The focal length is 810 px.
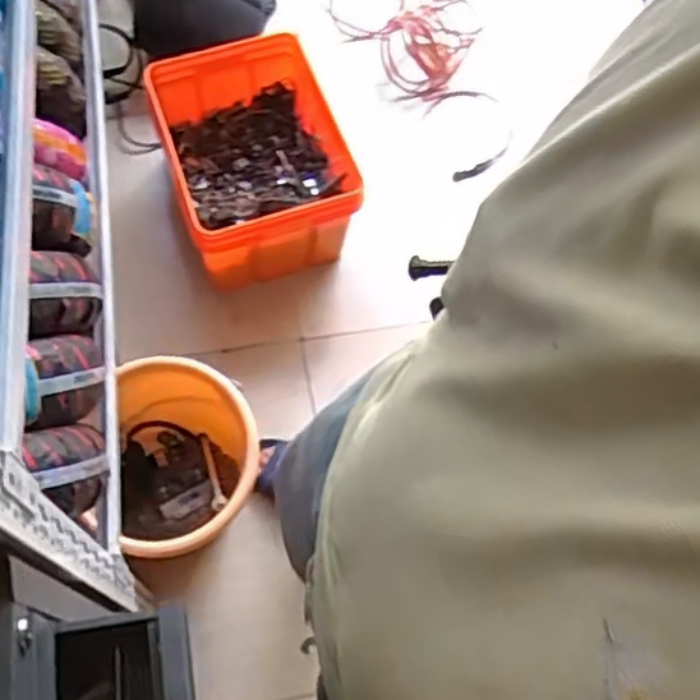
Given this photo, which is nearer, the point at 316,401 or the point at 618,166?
the point at 618,166

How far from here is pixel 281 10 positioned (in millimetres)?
1772

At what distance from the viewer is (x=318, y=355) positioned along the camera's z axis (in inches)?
60.41

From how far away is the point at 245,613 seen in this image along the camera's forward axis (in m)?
1.343

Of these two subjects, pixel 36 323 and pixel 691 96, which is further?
pixel 36 323

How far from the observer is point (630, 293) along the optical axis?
0.240m

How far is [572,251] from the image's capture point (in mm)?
271

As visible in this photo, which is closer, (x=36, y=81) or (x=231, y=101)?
(x=36, y=81)

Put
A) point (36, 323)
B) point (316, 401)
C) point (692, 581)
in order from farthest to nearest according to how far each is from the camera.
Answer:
point (316, 401)
point (36, 323)
point (692, 581)

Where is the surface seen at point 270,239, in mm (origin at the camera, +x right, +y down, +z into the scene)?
(-140, -194, 1380)

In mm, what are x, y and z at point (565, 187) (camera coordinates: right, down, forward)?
(73, -57, 284)

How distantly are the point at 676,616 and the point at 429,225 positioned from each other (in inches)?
58.87

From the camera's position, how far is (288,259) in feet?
5.298

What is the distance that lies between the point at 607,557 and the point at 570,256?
9.5 centimetres

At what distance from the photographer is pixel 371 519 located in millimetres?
405

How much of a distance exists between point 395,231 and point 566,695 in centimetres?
147.4

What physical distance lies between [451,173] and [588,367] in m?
1.517

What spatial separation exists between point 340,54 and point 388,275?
22.33 inches

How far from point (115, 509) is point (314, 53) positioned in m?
1.167

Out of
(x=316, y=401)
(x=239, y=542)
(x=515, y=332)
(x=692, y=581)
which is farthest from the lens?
(x=316, y=401)

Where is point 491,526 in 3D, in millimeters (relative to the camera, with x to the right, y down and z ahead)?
(45, 56, 283)

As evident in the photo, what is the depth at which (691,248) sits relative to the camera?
0.730 feet

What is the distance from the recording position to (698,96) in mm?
240
